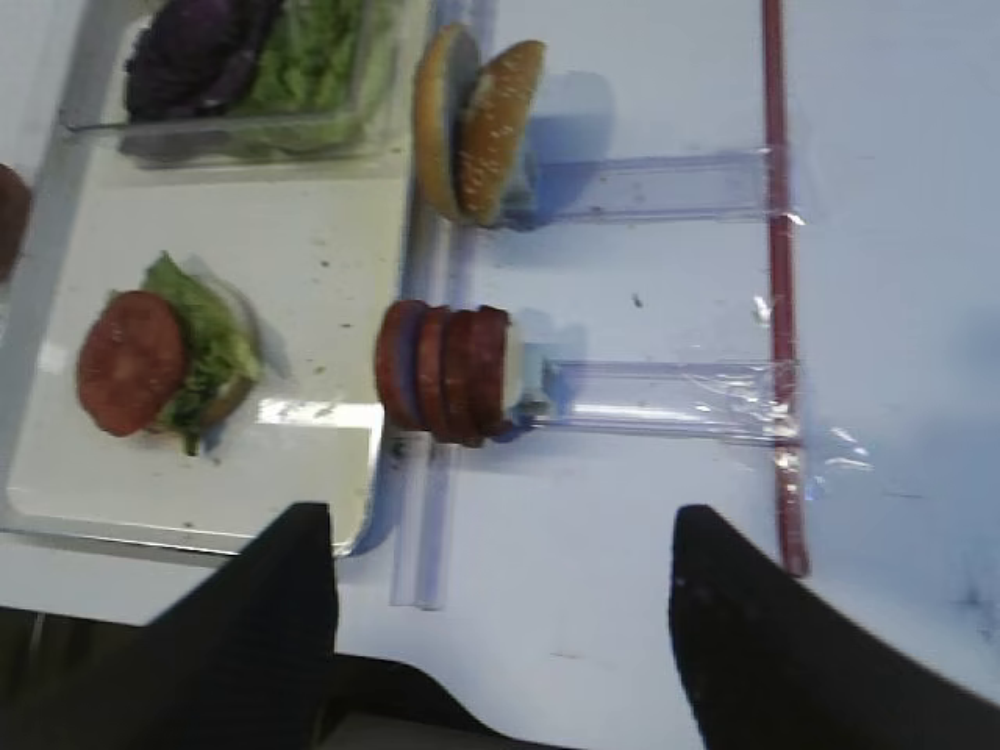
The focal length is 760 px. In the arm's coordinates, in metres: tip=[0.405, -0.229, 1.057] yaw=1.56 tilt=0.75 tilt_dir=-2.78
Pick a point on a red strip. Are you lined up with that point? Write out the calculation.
Red strip: pixel (775, 117)
Spot straight below the gripper: (677, 587)
Offset right in the picture ≈ 0.063 m
Offset up in the picture ≈ 0.235 m
Picture right, in the arm's axes = (cos(yaw), sin(yaw)) = (cos(1.56), sin(1.56)) = (0.011, 1.000)
Picture up, in the arm's axes = (-sin(yaw), cos(yaw)) = (-1.000, 0.011)
Move = offset right × picture right + offset up × picture up = 0.063 × (0.011, 1.000) + 0.235 × (-1.000, 0.011) = (-0.234, 0.066) m
Target = tip + move = (0.405, -0.229) + (-0.234, 0.066) = (0.171, -0.163) m
Distance to move = √((-0.234)² + 0.066²) = 0.243 m
Lined up (within 0.02 m)? 0.243 ≥ 0.02, so no
